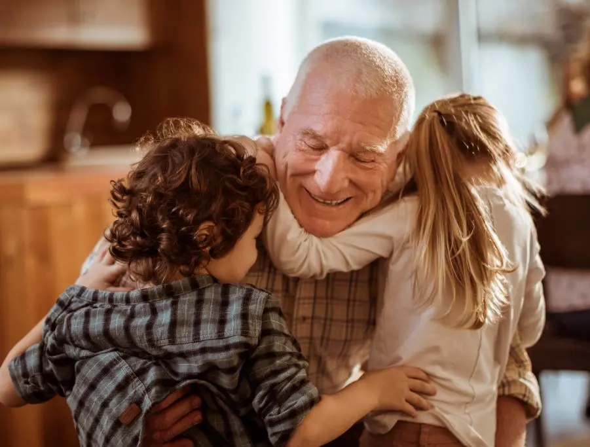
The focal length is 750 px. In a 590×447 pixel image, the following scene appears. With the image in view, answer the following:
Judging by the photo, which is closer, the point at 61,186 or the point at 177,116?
the point at 61,186

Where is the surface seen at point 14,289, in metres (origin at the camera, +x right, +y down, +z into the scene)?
(-1.11, 0.26, 2.99)

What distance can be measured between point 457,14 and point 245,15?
1.29m

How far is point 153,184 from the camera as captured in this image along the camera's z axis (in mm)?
1209

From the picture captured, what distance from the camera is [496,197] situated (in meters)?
1.45

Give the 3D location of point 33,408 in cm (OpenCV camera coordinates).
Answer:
(-102, 72, 295)

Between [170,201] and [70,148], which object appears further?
[70,148]

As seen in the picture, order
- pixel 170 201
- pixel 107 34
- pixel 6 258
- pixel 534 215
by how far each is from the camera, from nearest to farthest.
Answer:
1. pixel 170 201
2. pixel 534 215
3. pixel 6 258
4. pixel 107 34

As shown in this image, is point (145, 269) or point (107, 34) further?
point (107, 34)

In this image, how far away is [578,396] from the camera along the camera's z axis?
3.70m

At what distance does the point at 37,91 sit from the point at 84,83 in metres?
0.30

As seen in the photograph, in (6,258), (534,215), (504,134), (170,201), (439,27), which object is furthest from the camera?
(439,27)

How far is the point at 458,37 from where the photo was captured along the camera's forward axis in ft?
15.2

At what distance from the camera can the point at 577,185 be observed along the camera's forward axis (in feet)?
9.62

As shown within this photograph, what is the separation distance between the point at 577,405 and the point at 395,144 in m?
2.60

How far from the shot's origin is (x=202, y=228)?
1.20 m

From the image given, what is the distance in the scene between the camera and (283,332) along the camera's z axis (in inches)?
47.2

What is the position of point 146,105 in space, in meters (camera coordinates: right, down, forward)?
(-0.86, -0.68, 4.34)

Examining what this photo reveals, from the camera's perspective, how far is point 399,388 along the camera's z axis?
136cm

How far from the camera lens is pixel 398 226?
1397 millimetres

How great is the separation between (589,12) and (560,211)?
2.12 metres

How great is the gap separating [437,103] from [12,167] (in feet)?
9.63

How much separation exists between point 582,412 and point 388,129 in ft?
8.33
